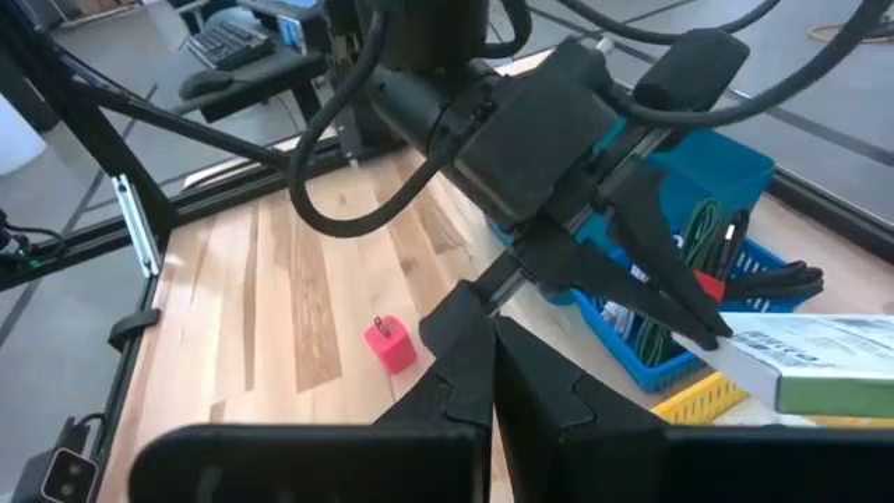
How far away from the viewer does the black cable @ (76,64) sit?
57.4 cm
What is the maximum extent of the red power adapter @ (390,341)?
5.4 cm
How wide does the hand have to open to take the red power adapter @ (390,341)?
3.3 cm
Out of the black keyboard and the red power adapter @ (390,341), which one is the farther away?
the black keyboard
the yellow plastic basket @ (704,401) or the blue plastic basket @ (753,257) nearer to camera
the yellow plastic basket
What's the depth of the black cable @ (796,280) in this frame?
32.3 cm
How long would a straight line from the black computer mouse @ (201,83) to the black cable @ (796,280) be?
110.4 cm
